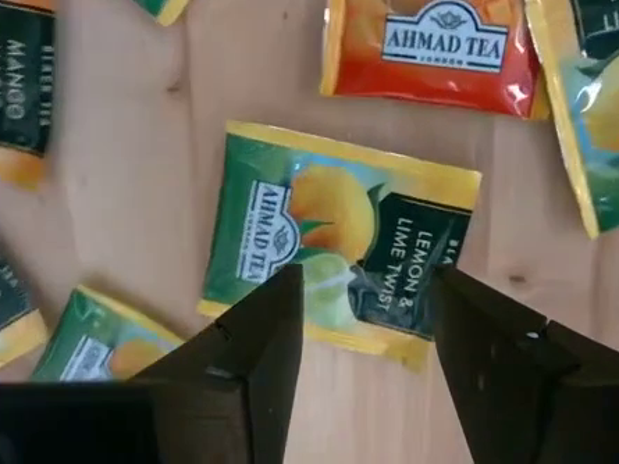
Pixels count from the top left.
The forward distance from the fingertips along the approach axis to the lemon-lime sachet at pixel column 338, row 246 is 32 mm.
